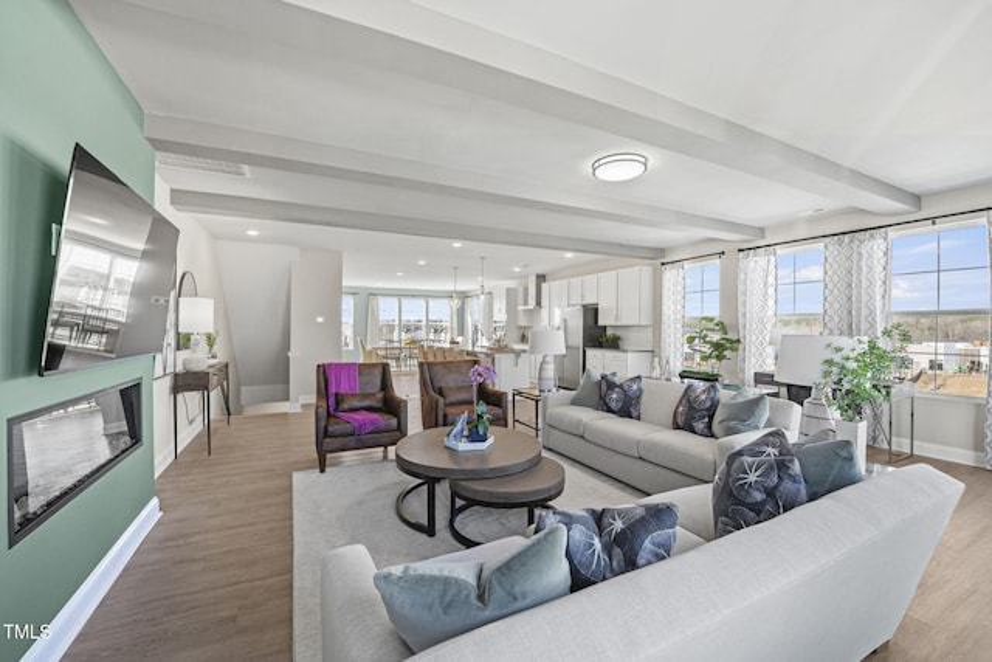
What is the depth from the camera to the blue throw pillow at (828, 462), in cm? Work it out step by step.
Edges: (801, 471), (856, 451)
Physical size across the line of sight ≈ 21.7 cm
Apparent size = √((856 - 801)² + (471 - 451)²) = 59 px
Focal length ≈ 430 px
Distance = focal length × physical size / apparent size = 430 × 21.7 / 59 = 158.2 cm
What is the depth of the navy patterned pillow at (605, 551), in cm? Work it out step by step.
Edges: (533, 532), (677, 524)
Physical size across the line of sight ≈ 39.1 cm
Apparent size = √((677 - 533)² + (532 - 524)²) = 144 px
Distance = focal length × physical size / apparent size = 430 × 39.1 / 144 = 116.8 cm
